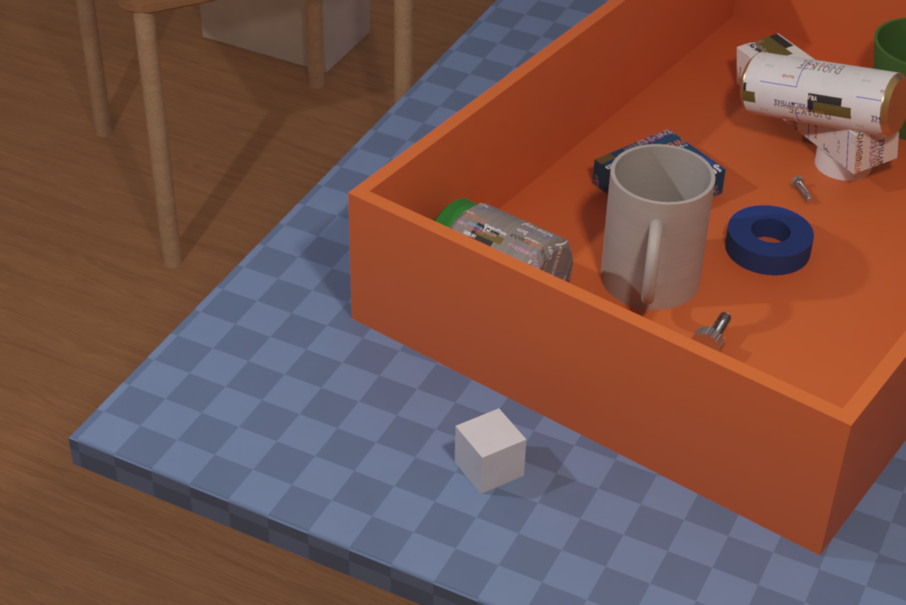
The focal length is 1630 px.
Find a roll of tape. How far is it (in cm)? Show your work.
Location: (766, 252)
Opposite edges: (727, 233), (811, 247)
Apparent size = √((811 - 727)² + (247 - 233)²) = 85 px
True size ≈ 6.8 cm
Distance from the camera = focal length · true size / apparent size = 1630 · 6.8 / 85 = 130.4 cm
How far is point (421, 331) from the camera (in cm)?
122.1
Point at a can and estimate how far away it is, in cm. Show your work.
Location: (824, 93)
Opposite edges: (819, 125), (828, 62)
Apparent size = √((828 - 819)² + (125 - 62)²) = 64 px
True size ≈ 5.2 cm
Distance from the camera = focal length · true size / apparent size = 1630 · 5.2 / 64 = 132.4 cm
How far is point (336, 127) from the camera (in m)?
2.750
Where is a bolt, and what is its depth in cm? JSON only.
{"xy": [800, 185], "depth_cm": 139.3}
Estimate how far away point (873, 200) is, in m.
1.392
